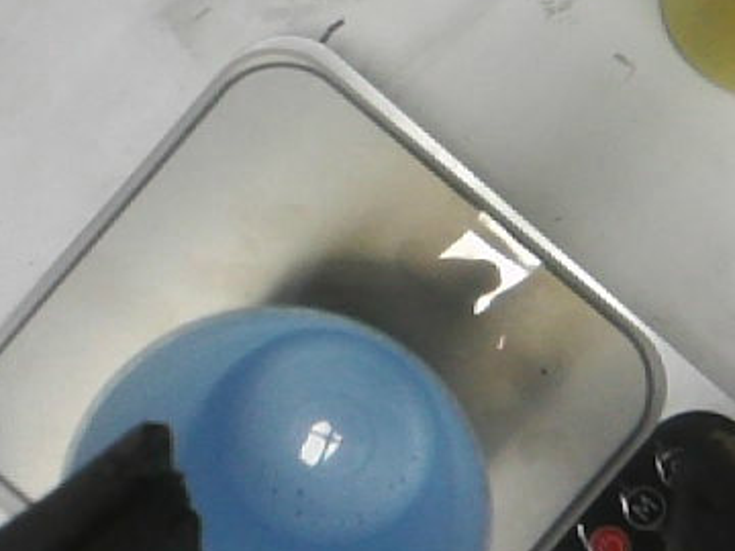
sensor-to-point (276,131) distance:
26 cm
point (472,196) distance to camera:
25 cm
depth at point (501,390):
25 cm
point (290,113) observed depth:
26 cm
